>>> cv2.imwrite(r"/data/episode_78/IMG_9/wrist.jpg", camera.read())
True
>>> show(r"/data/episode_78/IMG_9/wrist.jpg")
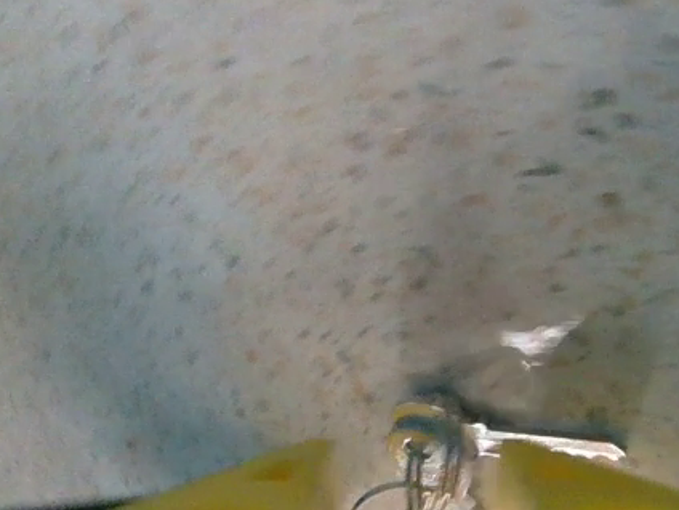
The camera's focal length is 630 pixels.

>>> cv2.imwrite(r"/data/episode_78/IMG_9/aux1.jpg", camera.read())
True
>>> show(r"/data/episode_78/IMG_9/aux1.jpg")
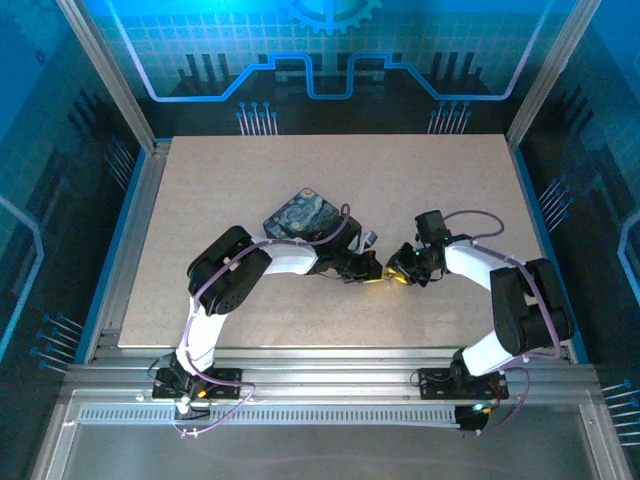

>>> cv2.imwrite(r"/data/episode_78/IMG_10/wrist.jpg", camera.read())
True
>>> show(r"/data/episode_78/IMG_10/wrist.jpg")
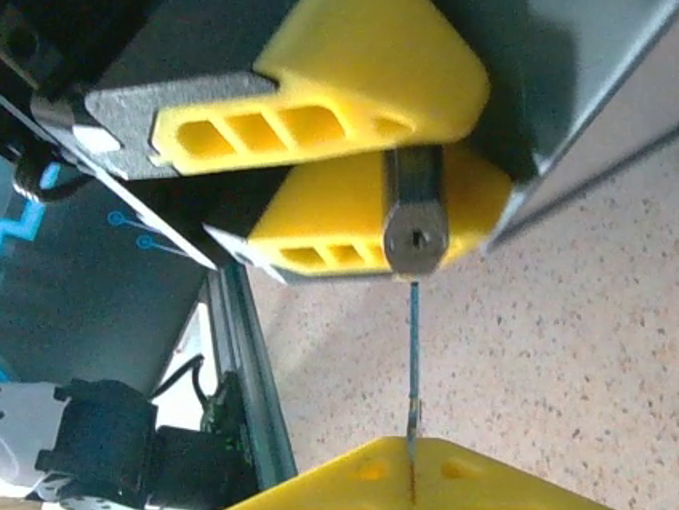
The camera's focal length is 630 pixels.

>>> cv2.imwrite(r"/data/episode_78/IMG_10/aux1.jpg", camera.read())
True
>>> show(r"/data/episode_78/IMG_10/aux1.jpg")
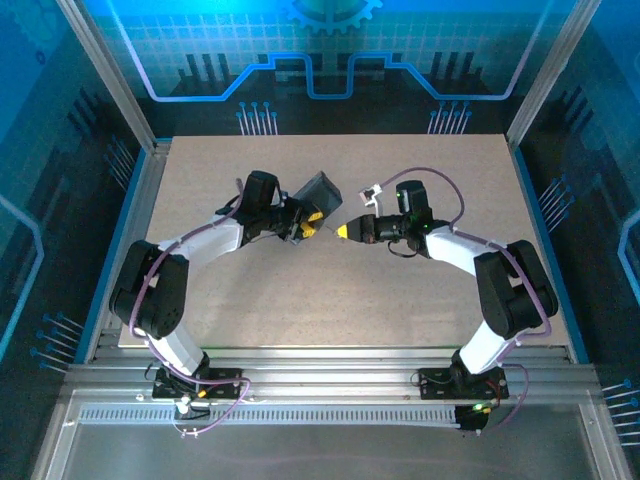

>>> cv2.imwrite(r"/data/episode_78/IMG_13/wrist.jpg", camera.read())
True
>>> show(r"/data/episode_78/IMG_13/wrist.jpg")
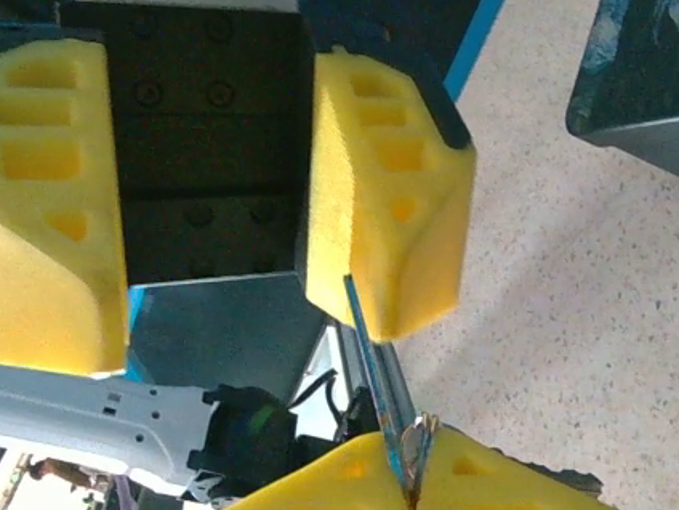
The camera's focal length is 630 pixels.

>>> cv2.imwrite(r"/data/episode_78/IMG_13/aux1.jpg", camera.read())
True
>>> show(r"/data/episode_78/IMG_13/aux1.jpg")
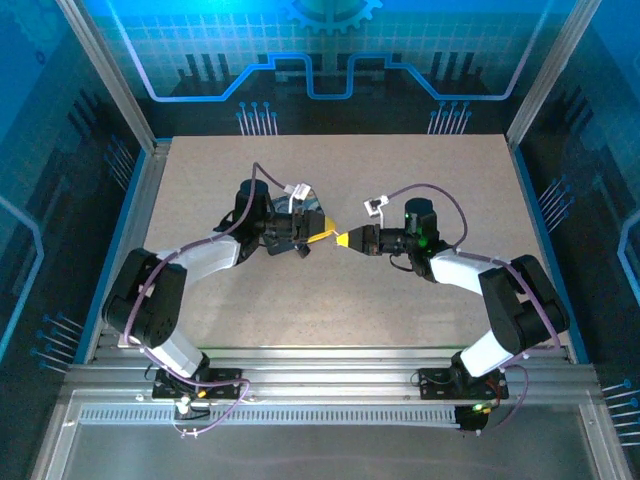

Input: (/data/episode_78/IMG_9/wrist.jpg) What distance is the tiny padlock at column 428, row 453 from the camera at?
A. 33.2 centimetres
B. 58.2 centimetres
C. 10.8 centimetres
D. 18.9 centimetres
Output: C.
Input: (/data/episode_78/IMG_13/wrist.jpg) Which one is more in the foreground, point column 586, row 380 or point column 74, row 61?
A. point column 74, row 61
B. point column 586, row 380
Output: A.
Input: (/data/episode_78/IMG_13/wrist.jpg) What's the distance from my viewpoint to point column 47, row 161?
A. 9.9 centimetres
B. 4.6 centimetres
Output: A.
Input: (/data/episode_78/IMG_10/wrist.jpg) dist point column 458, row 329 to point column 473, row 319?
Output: 1.2 centimetres.
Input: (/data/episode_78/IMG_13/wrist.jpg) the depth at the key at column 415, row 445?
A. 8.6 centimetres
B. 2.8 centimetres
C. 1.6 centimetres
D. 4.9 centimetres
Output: A.
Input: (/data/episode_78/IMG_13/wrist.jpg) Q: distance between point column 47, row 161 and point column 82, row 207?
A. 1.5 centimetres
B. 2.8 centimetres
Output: A.
